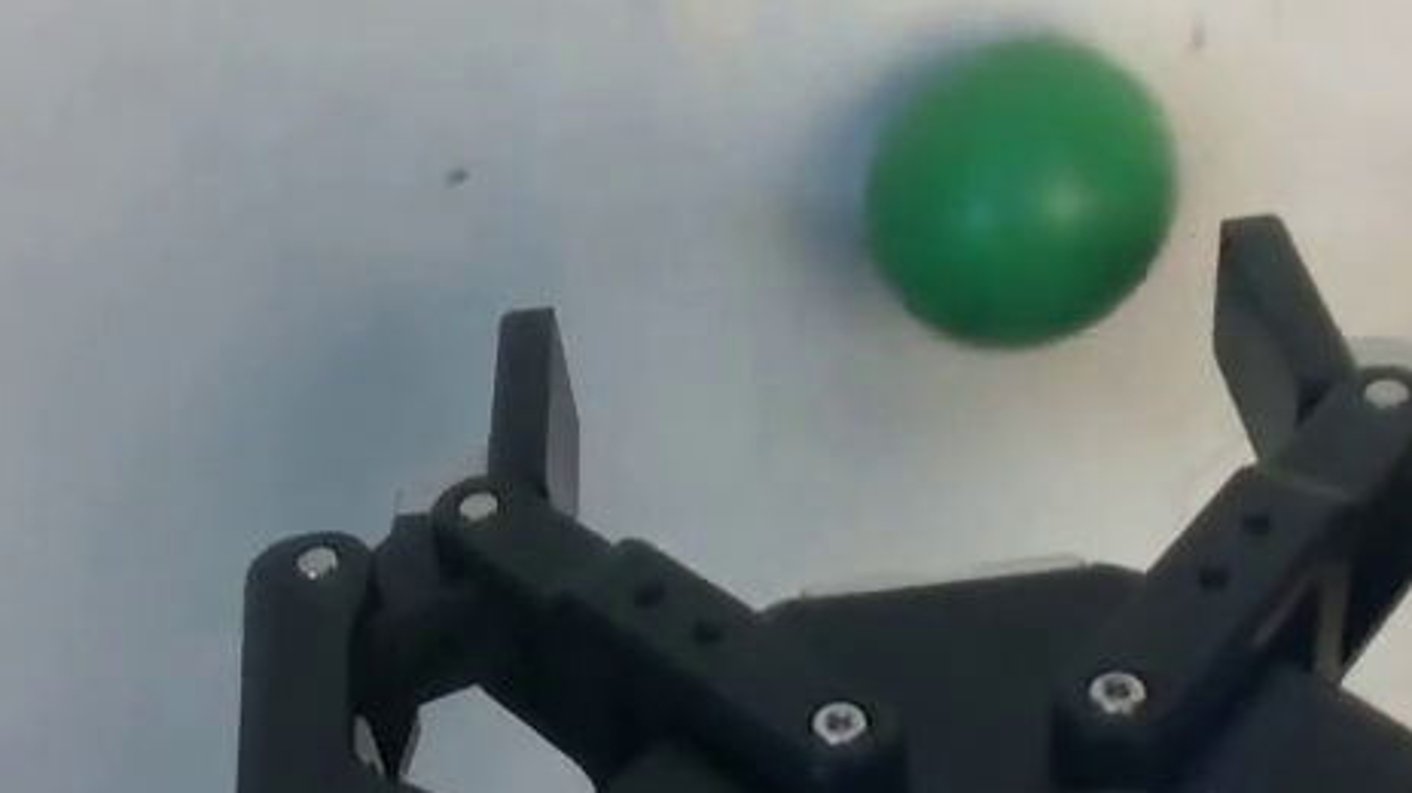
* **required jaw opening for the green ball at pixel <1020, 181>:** 4.3 centimeters
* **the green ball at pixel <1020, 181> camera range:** 25.1 centimeters
